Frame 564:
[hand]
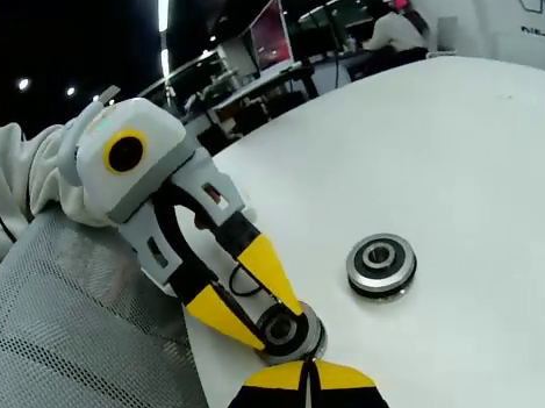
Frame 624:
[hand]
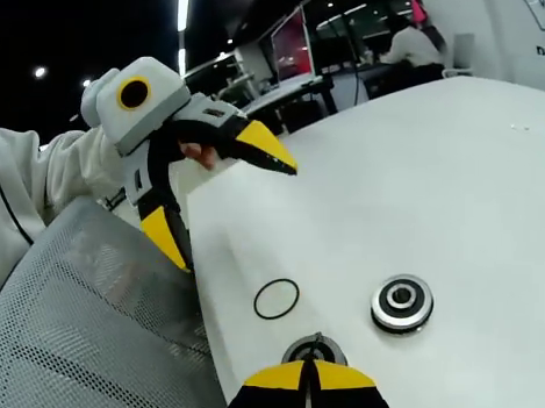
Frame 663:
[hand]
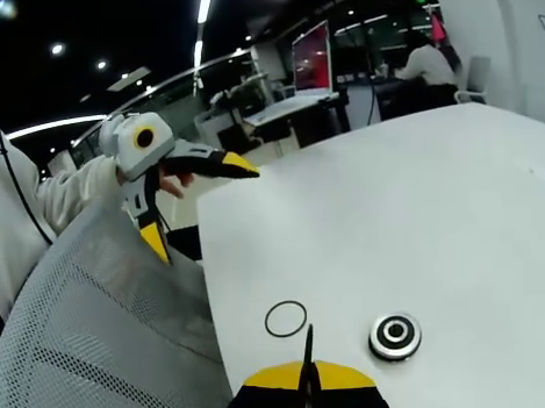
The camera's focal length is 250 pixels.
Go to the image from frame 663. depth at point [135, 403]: 12.5 cm.
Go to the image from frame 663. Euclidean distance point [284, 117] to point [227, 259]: 44.6 cm.
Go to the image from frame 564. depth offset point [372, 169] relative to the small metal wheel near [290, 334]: 12.4 cm.
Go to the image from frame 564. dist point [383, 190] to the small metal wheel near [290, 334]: 15.1 cm.
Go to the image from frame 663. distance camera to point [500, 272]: 16.3 cm.
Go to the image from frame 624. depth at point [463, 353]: 9.5 cm.
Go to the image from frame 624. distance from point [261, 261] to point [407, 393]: 18.9 cm.
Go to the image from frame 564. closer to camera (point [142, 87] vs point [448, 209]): Point [448, 209].
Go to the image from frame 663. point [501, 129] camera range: 45.3 cm.
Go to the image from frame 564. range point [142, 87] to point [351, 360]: 497.5 cm.
